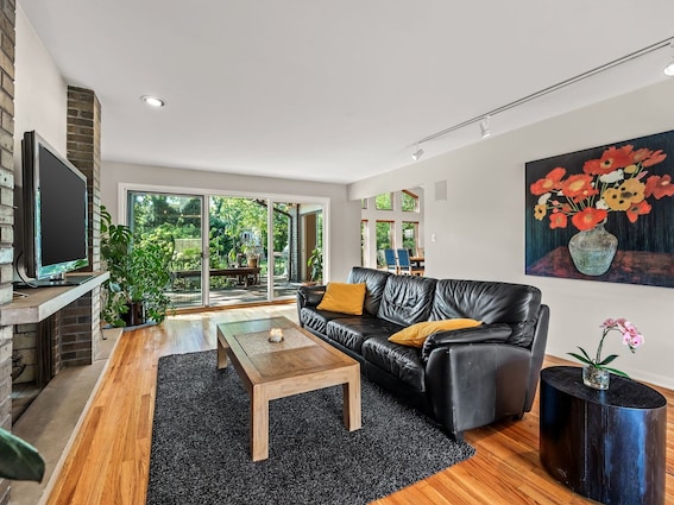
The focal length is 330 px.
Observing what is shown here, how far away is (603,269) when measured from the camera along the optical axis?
3.02m

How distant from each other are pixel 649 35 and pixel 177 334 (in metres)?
4.90

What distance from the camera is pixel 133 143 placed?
3.98 meters

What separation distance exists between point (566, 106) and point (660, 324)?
2.00 metres

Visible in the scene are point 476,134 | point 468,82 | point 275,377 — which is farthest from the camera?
point 476,134

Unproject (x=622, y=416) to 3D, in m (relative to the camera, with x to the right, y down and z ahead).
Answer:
(1.17, 0.68, 1.43)

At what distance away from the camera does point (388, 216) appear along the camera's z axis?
8799 mm

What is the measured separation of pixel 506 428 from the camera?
2.10 metres

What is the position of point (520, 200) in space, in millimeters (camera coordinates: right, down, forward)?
(1969, -566, 3699)

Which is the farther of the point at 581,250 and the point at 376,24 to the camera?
the point at 581,250

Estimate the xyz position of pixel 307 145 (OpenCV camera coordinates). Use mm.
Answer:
(-385, -1357, 4226)

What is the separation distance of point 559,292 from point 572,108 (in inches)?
68.8

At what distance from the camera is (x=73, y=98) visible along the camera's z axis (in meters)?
2.58

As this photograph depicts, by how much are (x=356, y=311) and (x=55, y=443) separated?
2482mm

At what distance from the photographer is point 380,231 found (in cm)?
886

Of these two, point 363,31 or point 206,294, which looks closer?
point 363,31

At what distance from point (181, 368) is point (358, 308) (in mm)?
1767

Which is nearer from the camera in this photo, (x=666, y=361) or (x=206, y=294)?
(x=666, y=361)

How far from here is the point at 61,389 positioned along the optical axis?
2216 millimetres

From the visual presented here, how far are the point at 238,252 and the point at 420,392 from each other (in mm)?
4628

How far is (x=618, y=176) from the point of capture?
2.92 meters

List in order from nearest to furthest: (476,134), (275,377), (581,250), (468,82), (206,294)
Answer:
(275,377) → (468,82) → (581,250) → (476,134) → (206,294)

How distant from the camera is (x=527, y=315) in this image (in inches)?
86.5
